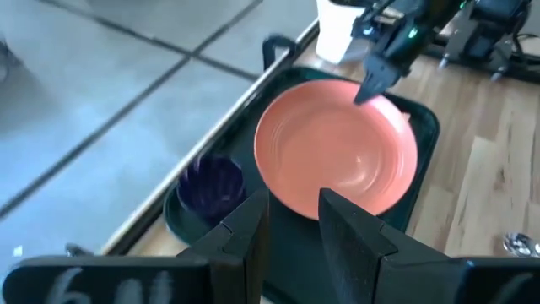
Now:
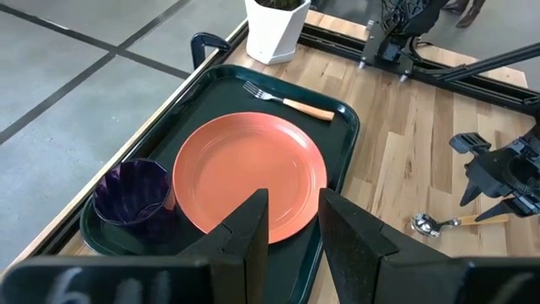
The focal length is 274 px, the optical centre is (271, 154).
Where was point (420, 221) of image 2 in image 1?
[516, 241]
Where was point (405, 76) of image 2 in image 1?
[498, 74]
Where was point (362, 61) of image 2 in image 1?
[444, 58]
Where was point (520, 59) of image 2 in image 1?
out of view
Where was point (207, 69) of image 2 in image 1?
[276, 72]
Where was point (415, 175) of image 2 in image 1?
[509, 187]
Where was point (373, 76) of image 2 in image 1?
[457, 75]
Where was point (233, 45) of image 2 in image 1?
[303, 46]
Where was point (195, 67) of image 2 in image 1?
[264, 70]
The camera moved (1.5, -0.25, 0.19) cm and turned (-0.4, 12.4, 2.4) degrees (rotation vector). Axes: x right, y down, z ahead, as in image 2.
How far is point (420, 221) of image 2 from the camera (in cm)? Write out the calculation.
Match in image 1: (516, 241)
Lens distortion: small
Corrected for the turn = (516, 241) rotated by (0.4, -12.4, -2.4) degrees = (428, 219)
Parallax in x = 428 - 420 = 8 px, too small to triangulate
Depth ≈ 44.4 cm
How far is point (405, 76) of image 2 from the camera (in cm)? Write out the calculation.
Match in image 1: (498, 74)
Lens distortion: small
Corrected for the turn = (498, 74) rotated by (0.4, -12.4, -2.4) degrees = (409, 76)
Parallax in x = 409 - 405 = 4 px, too small to triangulate
Depth ≈ 67.1 cm
